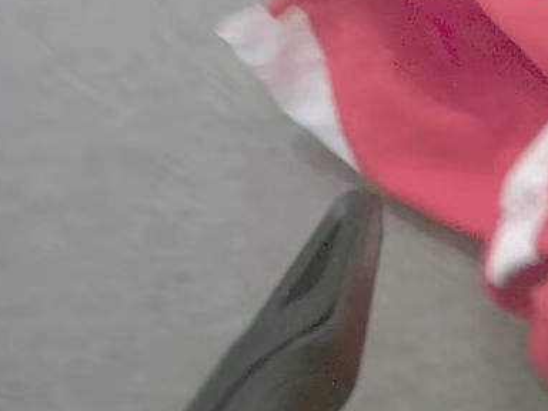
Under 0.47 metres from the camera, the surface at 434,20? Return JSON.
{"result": true}
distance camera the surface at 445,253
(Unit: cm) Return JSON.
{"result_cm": 20.0}
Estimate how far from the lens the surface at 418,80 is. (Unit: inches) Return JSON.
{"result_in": 8.0}
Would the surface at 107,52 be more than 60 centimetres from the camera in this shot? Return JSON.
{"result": false}
